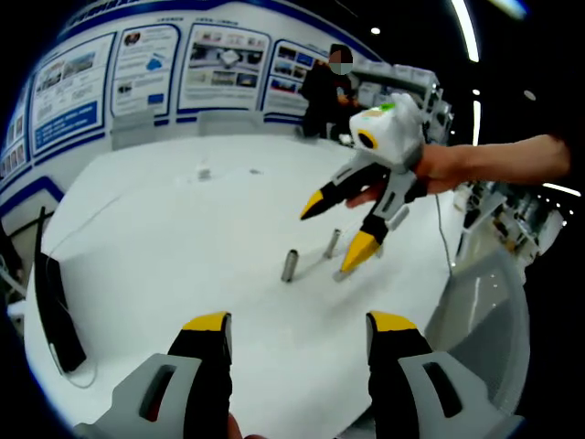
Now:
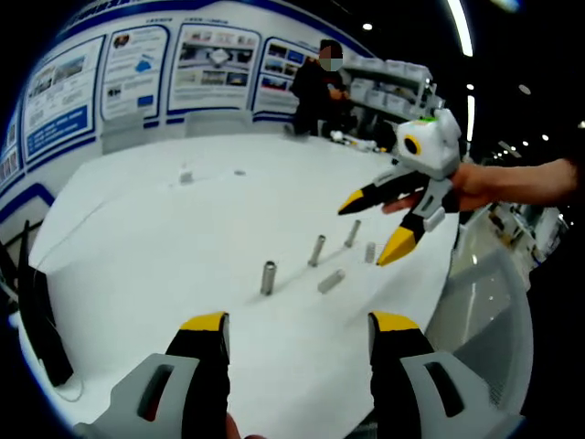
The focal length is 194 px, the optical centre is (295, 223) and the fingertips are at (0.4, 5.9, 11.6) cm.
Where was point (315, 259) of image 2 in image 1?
[330, 251]
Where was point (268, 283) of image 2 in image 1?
[289, 270]
